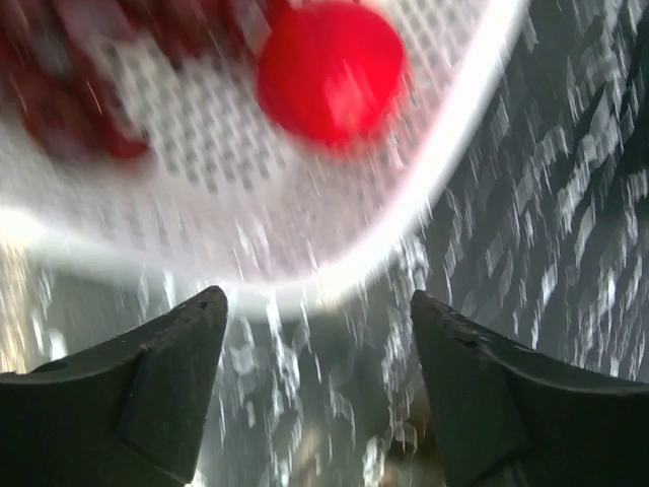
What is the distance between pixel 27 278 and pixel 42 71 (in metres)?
0.108

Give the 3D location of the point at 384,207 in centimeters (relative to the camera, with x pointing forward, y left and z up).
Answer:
(19.3, -2.9, 1.9)

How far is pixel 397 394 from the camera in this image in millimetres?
350

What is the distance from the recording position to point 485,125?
31.3 centimetres

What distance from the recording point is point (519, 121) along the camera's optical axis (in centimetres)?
32.9

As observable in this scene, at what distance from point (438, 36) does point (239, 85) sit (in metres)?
0.107

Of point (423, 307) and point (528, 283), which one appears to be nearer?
point (423, 307)

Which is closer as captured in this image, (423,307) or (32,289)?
(423,307)

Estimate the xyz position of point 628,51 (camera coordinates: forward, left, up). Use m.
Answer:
(0.366, -0.282, 0.183)

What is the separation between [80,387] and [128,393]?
16 millimetres

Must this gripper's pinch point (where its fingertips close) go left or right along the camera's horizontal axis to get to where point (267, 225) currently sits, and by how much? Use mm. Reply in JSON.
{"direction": "left", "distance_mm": 30}

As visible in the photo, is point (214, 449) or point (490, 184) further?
point (490, 184)

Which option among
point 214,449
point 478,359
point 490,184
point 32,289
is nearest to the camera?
point 478,359

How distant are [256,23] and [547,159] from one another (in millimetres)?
294

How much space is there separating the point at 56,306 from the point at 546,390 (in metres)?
0.235

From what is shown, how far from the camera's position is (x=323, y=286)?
0.181m

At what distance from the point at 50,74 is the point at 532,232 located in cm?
38.1

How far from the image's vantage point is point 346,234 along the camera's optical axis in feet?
0.641

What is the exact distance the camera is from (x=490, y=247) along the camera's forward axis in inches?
13.92

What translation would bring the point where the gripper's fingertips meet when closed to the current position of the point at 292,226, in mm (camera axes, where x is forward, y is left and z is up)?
(63, 16, 30)

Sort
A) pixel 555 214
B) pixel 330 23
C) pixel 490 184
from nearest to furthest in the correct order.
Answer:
pixel 330 23 → pixel 490 184 → pixel 555 214

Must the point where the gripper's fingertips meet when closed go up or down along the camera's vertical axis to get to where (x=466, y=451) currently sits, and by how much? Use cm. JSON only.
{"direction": "down", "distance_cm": 3.1}

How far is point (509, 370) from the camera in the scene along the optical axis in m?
0.078

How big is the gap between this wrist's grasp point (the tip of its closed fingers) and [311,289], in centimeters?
3.0

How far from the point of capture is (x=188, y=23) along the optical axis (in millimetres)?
166

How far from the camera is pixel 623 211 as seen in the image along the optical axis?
17.12 inches

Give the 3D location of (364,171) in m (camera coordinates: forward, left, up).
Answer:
(0.206, -0.020, 0.039)
